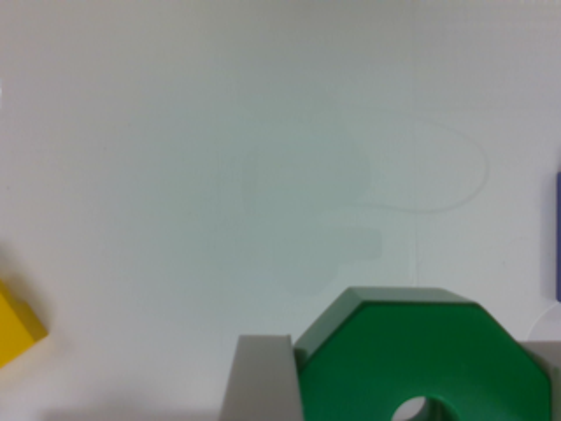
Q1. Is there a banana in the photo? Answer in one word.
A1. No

Q2. Where along the depth axis is the dark-green octagonal block seen at (x=421, y=360), counting from the camera?
A2. approximately 0.106m

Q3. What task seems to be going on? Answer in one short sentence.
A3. A gripper seems to be holding or grasping a green block above a white surface.

Q4. Next, the distance between point (x=372, y=167) and point (x=463, y=81).
A4. approximately 0.074m

Q5. What is the direct line distance between point (x=353, y=363) and the dark-green octagonal block seen at (x=421, y=360)?
A5. approximately 0.013m

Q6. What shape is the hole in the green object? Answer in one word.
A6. Round

